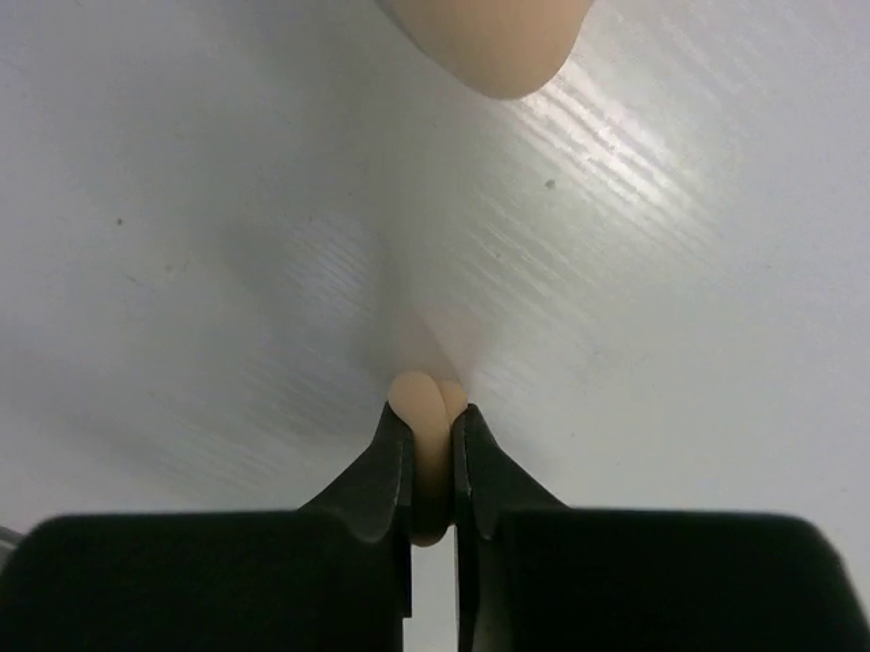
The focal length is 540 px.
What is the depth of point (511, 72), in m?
0.094
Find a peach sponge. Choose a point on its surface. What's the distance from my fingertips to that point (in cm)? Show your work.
Where the fingertips would meet: pixel (434, 410), depth ≈ 14.9 cm
Peach sponge: pixel (430, 408), depth ≈ 12.8 cm
Ahead = object depth − fingertip depth = 12.8 − 14.9 = -2.1 cm
Right of the fingertips ≈ -0.1 cm
Down from the fingertips ≈ -0.4 cm
Distance = √(ahead² + right² + down²) = √((-2.1)² + (-0.1)² + (-0.4)²) = 2.1 cm
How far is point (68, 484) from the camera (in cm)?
17.3
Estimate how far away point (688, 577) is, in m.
0.031
